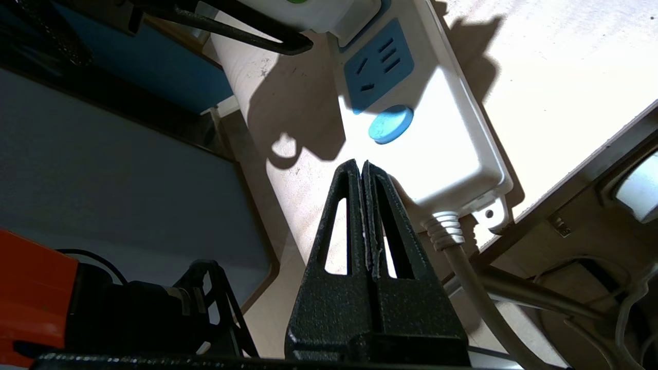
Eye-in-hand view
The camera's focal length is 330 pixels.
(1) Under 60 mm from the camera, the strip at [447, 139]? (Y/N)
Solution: N.
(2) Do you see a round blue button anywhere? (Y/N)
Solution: Y.
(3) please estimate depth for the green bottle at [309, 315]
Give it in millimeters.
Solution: Not in view.
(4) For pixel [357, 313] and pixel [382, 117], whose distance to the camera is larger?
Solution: Pixel [382, 117].
